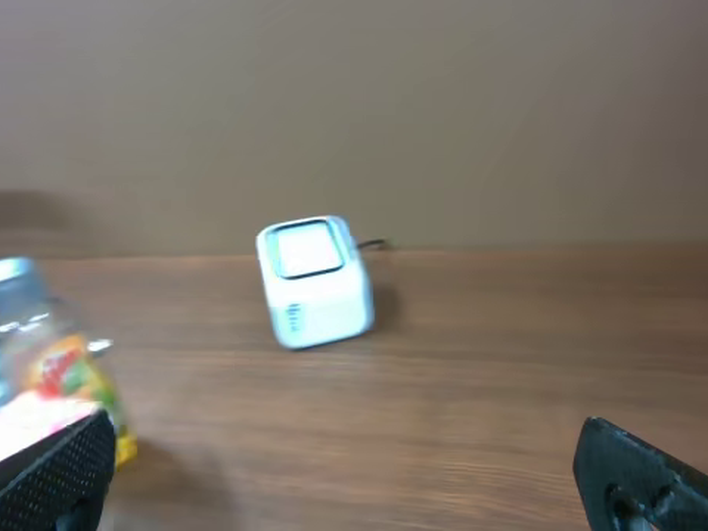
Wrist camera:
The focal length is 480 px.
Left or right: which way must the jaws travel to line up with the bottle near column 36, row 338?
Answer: Pretty sure it's left.
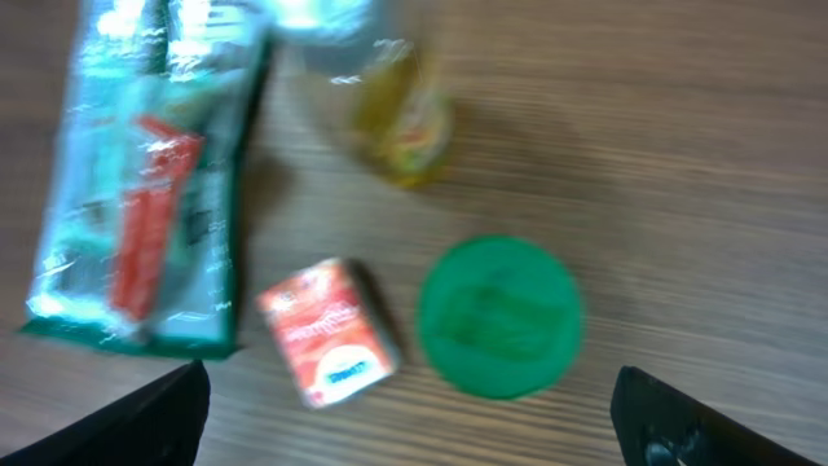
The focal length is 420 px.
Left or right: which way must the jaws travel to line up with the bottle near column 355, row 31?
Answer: Pretty sure it's left.
